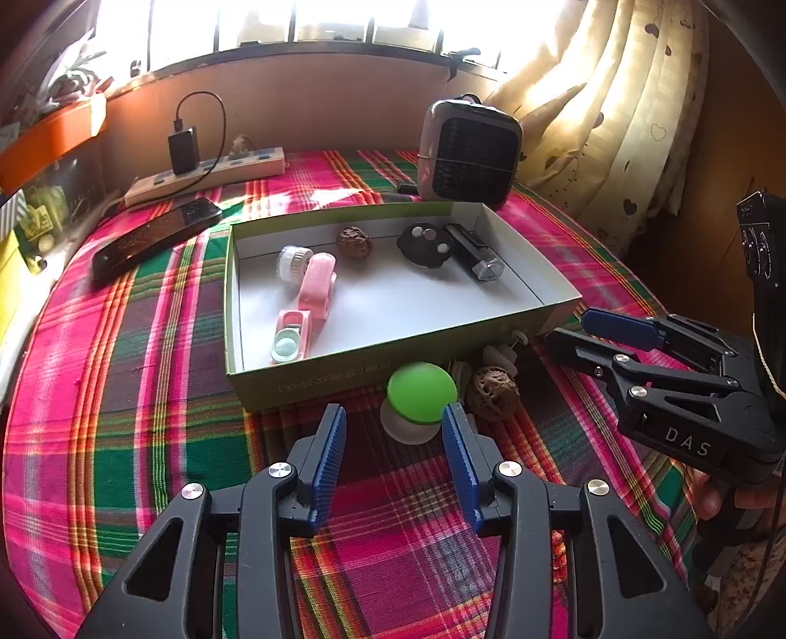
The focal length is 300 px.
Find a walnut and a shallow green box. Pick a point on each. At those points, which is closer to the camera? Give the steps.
Walnut: at (354, 242), depth ≈ 22.4 cm
Shallow green box: at (374, 363), depth ≈ 15.2 cm
Depths: 15.2 < 22.4
Closer: shallow green box
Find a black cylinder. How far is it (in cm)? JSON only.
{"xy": [473, 251], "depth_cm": 24.2}
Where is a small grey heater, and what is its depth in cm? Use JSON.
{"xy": [467, 153], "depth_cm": 28.2}
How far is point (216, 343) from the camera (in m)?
0.172
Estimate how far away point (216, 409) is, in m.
0.144
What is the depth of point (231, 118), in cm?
38.0
